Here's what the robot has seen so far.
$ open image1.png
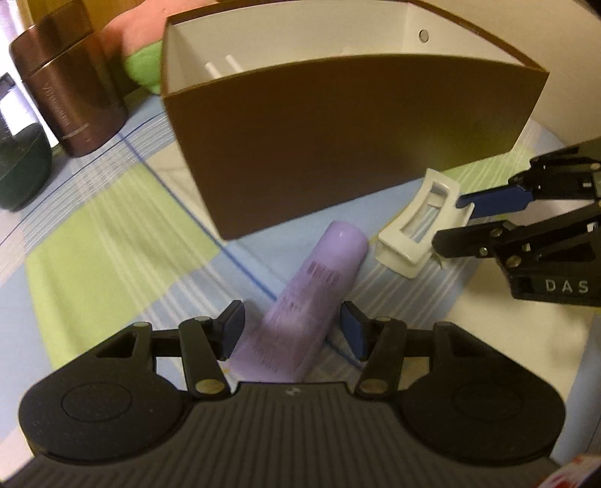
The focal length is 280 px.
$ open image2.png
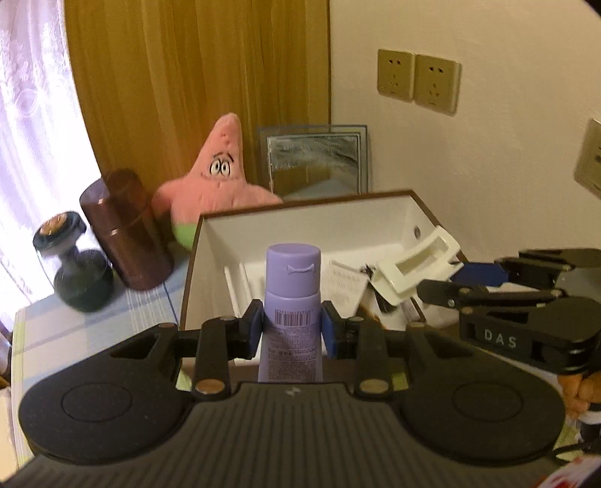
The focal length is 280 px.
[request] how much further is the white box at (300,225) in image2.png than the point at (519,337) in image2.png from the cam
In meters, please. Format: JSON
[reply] {"estimate_m": 0.348}
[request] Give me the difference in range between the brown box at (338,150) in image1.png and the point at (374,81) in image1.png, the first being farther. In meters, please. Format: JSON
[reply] {"estimate_m": 0.037}
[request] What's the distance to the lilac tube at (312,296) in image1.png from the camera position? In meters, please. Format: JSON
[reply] {"estimate_m": 0.153}
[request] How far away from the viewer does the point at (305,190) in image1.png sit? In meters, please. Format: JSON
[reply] {"estimate_m": 0.185}
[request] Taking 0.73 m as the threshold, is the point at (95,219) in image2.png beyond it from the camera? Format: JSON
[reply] {"estimate": false}
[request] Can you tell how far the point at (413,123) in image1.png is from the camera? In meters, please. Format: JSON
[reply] {"estimate_m": 0.163}
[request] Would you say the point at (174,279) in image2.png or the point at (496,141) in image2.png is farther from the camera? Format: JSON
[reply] {"estimate": "point at (174,279) in image2.png"}
